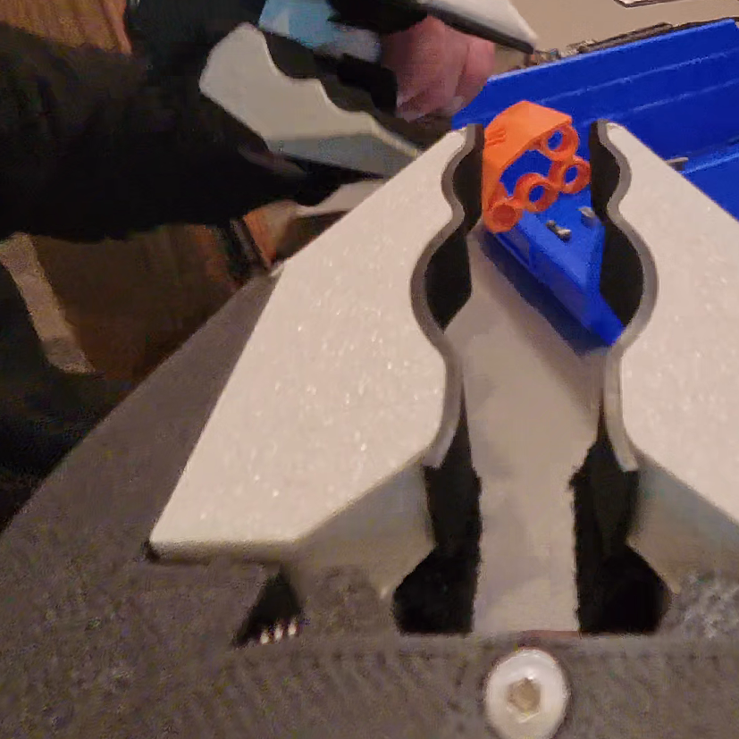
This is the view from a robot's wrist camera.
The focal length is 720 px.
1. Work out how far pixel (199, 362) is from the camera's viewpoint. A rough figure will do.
9 centimetres
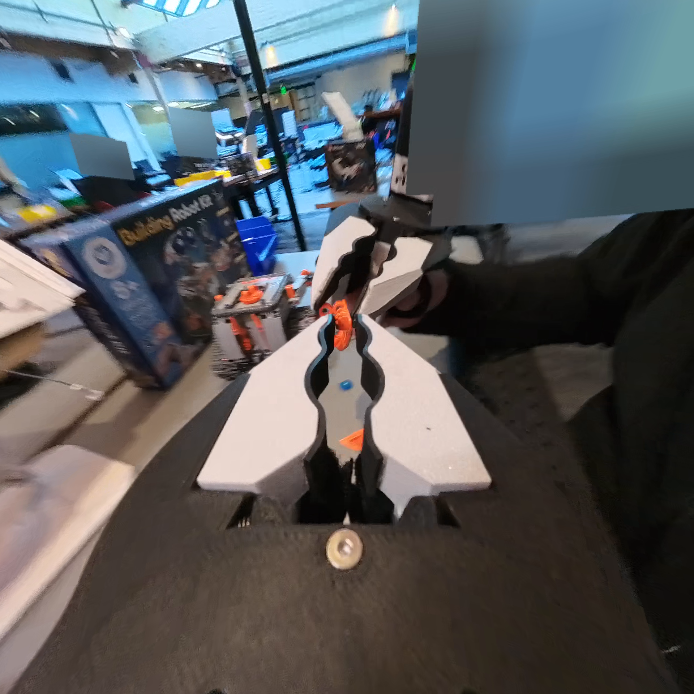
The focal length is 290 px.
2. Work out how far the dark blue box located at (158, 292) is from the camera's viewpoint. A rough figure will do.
41 centimetres
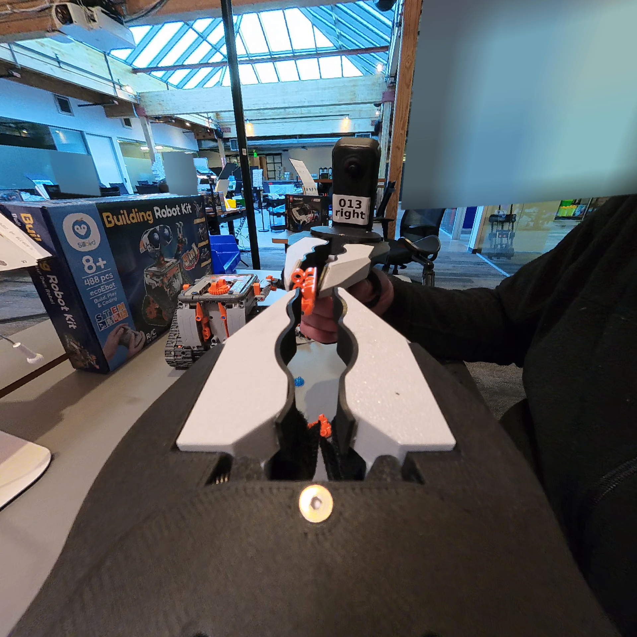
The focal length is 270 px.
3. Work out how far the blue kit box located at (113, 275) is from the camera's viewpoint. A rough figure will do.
37 centimetres
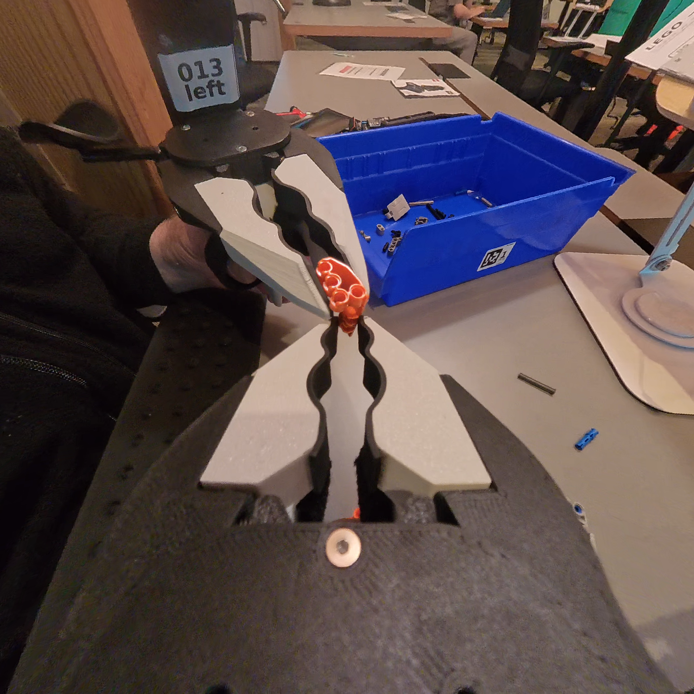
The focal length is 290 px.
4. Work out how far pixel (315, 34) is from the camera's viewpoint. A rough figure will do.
128 centimetres
